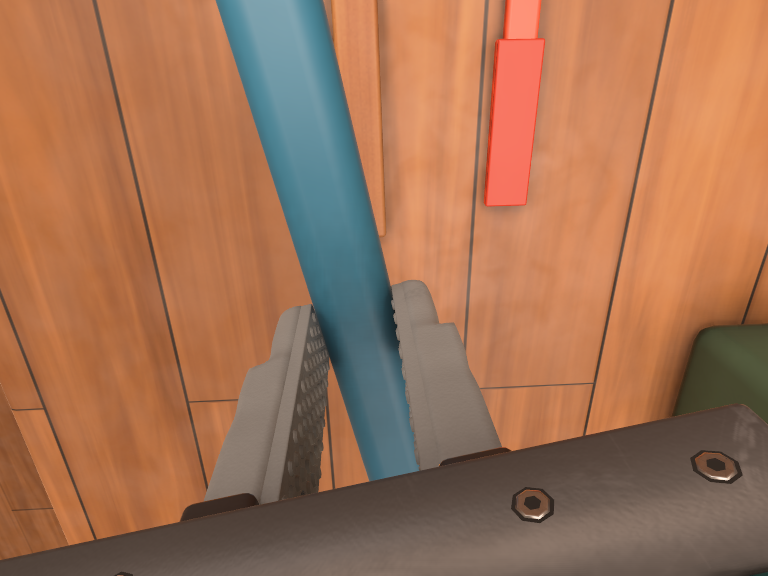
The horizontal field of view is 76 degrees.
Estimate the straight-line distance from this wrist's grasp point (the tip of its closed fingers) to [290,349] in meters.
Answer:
0.032

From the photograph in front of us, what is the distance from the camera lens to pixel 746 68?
0.305 m

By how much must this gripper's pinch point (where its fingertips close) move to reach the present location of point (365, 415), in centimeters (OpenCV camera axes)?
(0.2, 3.0, 0.4)

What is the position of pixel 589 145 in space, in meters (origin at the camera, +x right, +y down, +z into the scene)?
(0.134, -0.093, 0.320)

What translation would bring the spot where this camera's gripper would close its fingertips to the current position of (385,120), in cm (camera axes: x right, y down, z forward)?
(0.9, -11.5, 15.5)

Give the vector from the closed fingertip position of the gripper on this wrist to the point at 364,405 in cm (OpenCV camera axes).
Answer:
(0.2, 2.7, 0.2)

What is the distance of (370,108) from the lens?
29.4 cm

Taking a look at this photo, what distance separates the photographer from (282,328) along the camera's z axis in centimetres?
13.6

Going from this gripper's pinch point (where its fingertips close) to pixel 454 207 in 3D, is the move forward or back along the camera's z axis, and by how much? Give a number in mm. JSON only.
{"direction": "forward", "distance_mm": 181}

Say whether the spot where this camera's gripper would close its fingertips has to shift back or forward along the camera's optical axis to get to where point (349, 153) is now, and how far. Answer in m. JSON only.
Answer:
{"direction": "back", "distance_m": 0.028}

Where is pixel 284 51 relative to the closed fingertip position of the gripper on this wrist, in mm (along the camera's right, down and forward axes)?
(-15, -64, -42)

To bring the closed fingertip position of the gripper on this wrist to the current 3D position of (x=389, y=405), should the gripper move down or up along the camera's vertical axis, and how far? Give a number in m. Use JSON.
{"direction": "down", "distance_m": 0.027}

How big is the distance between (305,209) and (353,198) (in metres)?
0.013

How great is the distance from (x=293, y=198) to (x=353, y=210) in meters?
0.016

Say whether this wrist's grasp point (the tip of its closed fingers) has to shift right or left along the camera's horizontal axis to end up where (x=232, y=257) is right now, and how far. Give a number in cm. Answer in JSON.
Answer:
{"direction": "left", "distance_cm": 9.7}

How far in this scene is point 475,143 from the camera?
31.6 centimetres

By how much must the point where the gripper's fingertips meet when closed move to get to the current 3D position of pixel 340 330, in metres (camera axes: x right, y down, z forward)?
(-0.005, 0.002, -0.010)

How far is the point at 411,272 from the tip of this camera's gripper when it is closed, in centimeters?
20.3

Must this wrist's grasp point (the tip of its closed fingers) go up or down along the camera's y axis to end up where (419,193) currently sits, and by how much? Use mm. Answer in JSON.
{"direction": "up", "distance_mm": 73}

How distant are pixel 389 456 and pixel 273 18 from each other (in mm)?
131
